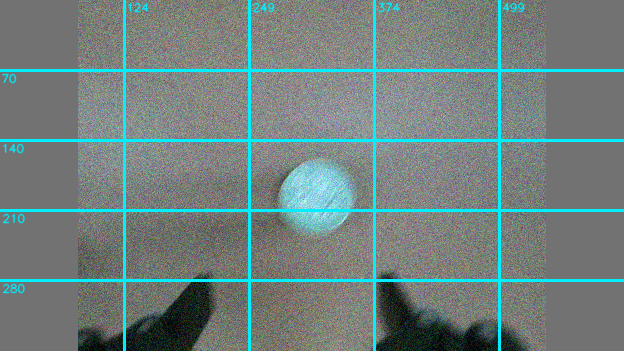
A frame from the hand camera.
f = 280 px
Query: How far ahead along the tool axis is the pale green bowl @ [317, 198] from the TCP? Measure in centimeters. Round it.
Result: 39
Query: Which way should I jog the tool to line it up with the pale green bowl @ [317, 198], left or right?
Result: right
